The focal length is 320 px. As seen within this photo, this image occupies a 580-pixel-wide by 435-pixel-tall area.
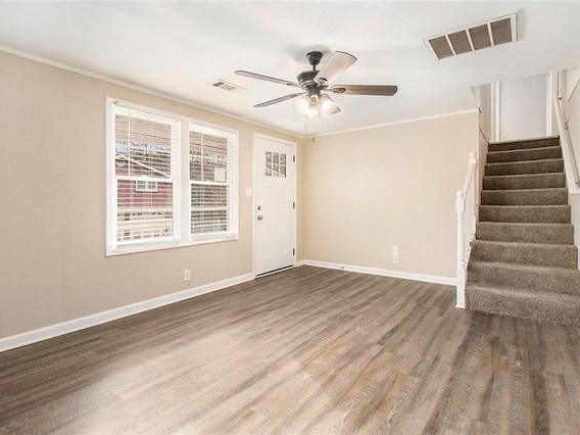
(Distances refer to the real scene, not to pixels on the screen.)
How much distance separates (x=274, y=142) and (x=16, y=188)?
3.33 metres

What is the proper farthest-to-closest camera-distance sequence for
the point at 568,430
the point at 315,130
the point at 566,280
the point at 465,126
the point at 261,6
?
the point at 315,130
the point at 465,126
the point at 566,280
the point at 261,6
the point at 568,430

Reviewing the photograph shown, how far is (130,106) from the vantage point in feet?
10.9

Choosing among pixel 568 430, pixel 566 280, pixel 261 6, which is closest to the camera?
pixel 568 430

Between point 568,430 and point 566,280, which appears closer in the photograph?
point 568,430

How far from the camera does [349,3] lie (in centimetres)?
192

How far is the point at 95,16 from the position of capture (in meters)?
2.15

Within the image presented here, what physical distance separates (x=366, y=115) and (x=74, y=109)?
338 centimetres

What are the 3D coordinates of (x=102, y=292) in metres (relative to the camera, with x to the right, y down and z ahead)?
(-1.81, 0.73, 3.15)

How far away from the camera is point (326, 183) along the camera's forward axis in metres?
5.58

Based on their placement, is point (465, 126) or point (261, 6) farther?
point (465, 126)

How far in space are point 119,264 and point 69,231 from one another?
0.56 meters

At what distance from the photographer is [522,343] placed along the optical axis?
250 centimetres

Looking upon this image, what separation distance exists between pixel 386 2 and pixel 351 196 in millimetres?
3534

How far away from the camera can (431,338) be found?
2631 mm

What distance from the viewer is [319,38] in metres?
2.33

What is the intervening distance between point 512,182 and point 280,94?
136 inches

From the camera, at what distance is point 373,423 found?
165cm

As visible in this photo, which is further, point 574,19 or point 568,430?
point 574,19

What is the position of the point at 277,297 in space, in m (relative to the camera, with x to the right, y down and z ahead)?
(-0.15, 0.98, 3.86)

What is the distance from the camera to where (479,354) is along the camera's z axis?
234 cm

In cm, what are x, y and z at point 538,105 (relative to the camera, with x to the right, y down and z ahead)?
(460, -207, 563)

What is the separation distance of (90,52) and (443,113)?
13.4ft
